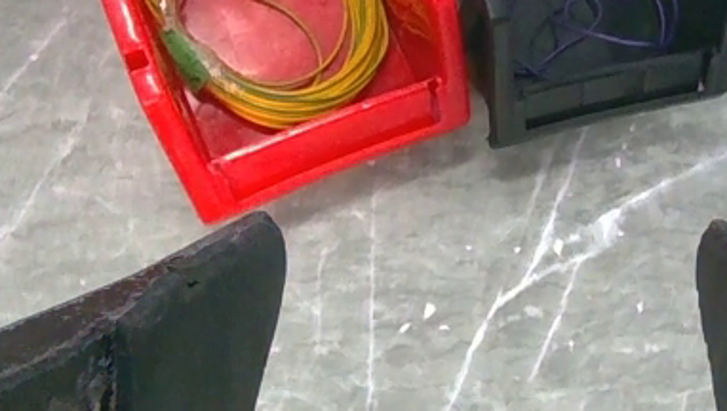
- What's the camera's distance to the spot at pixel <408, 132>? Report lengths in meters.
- 0.353 m
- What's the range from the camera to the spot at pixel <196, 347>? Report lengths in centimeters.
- 11.7 cm
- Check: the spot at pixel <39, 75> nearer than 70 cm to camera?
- yes
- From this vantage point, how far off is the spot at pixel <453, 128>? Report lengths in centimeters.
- 36.0 cm
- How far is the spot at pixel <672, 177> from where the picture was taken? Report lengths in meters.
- 0.390 m
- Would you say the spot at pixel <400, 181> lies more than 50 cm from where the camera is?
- no
